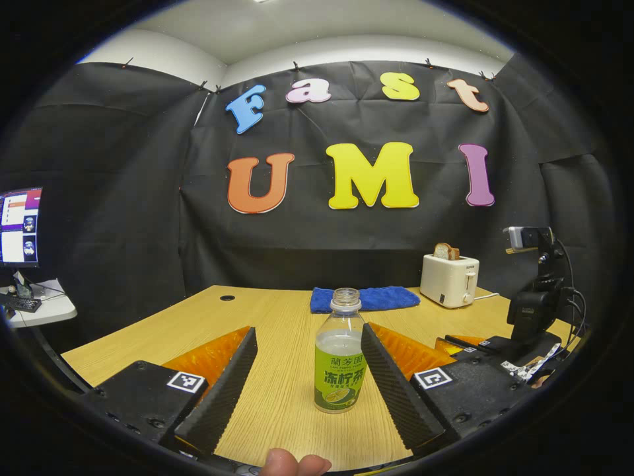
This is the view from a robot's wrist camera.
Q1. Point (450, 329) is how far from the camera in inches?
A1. 14.4

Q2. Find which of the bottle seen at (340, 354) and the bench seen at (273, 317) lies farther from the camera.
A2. bench

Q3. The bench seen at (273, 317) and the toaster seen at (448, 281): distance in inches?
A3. 19.1

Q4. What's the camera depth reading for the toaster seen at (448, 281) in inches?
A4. 19.2

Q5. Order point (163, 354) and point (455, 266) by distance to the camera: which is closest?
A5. point (163, 354)

